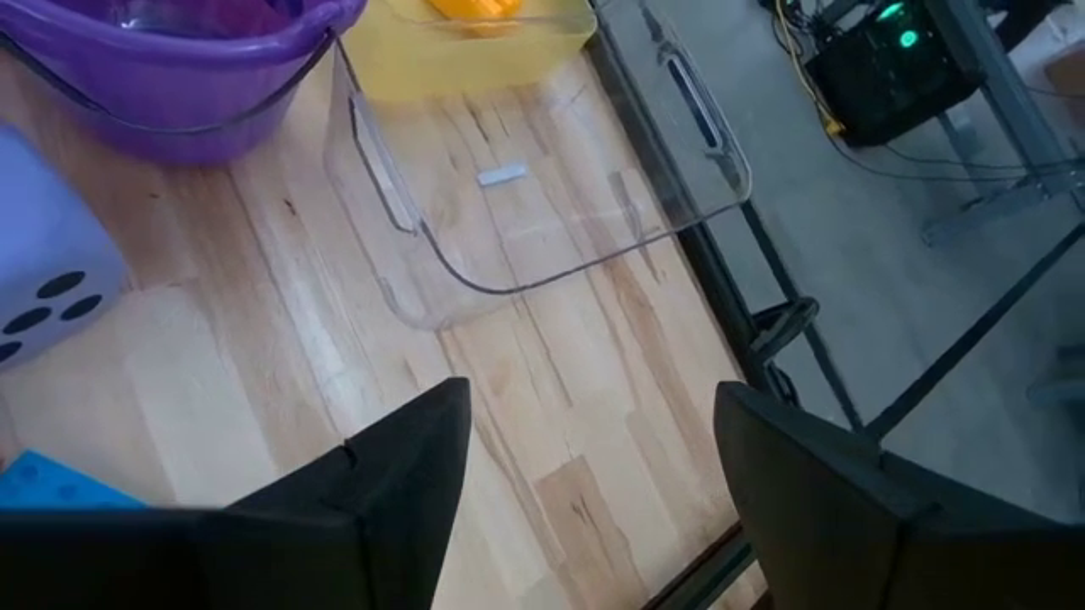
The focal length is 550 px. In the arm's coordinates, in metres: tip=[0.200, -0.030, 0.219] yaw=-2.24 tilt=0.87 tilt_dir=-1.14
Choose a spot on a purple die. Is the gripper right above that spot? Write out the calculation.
Purple die: at (61, 263)
Spot straight below the gripper: (357, 484)
Error right in the picture ≈ -0.134 m
Error up in the picture ≈ 0.070 m
Picture right, in the arm's axes = (cos(yaw), sin(yaw)) = (cos(-2.24), sin(-2.24)) = (-0.620, -0.784)
Picture up, in the arm's axes = (-sin(yaw), cos(yaw)) = (0.784, -0.620)
Move = error right · picture right + error up · picture up = -0.134 · (-0.620, -0.784) + 0.070 · (0.784, -0.620) = (0.138, 0.062) m
New position = tip + move = (0.200, -0.030) + (0.138, 0.062) = (0.338, 0.032) m
Length of the move = √(0.138² + 0.062²) = 0.151 m
Lined up (within 0.02 m)? 0.151 ≥ 0.02, so no
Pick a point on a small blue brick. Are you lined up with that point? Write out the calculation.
Small blue brick: at (43, 485)
Spot straight below the gripper: (357, 484)
Error right in the picture ≈ -0.131 m
Error up in the picture ≈ -0.007 m
Picture right, in the arm's axes = (cos(yaw), sin(yaw)) = (cos(-2.24), sin(-2.24)) = (-0.620, -0.784)
Picture up, in the arm's axes = (-sin(yaw), cos(yaw)) = (0.784, -0.620)
Move = error right · picture right + error up · picture up = -0.131 · (-0.620, -0.784) + (-0.007) · (0.784, -0.620) = (0.076, 0.107) m
New position = tip + move = (0.200, -0.030) + (0.076, 0.107) = (0.276, 0.077) m
Length of the move = √(0.076² + 0.107²) = 0.131 m
Lined up (within 0.02 m)? 0.131 ≥ 0.02, so no
